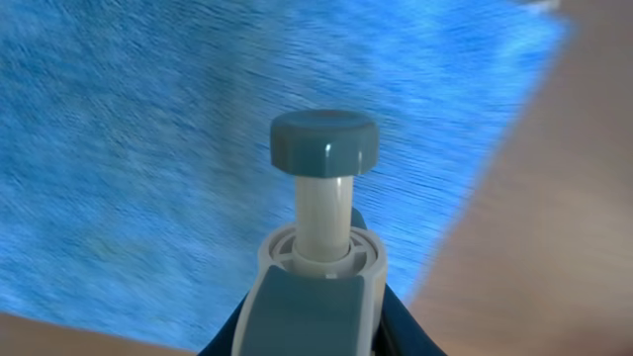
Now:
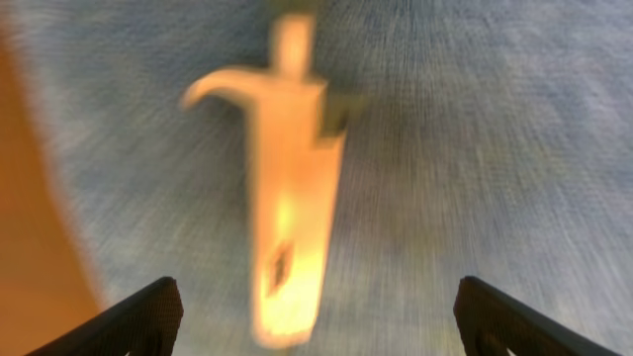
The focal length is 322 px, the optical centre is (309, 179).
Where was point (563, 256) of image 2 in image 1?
[373, 182]
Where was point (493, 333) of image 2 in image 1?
on the gripper
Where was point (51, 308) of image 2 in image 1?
out of view
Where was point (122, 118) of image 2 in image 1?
[96, 21]
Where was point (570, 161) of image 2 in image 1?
[380, 122]
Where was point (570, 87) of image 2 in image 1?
[383, 80]
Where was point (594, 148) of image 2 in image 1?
[392, 117]
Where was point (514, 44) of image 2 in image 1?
[361, 50]
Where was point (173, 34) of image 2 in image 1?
out of view
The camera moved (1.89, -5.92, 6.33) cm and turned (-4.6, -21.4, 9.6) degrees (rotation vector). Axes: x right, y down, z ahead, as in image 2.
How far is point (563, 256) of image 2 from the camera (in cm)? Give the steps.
Same point in image 1: (373, 182)
Lens distortion: small
Without the rotation = (373, 182) rotated by (4.6, 21.4, -9.6) degrees = (512, 130)
Disparity in y = 130 − 256 = -126 px
Pixels from centre = 130 − 179 = -49 px
Depth = (focal length × move down − pixels from centre × move ahead) ÷ disparity = (322 × (-5.92) − (-49) × 6.33) ÷ (-126) = (-1906.24 − (-310.17)) ÷ (-126) = -1596.07 ÷ (-126) = 12.7 cm
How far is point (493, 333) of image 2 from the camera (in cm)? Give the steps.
Same point in image 1: it moves with the camera, so can't triangulate
Depth ≈ 7.1 cm
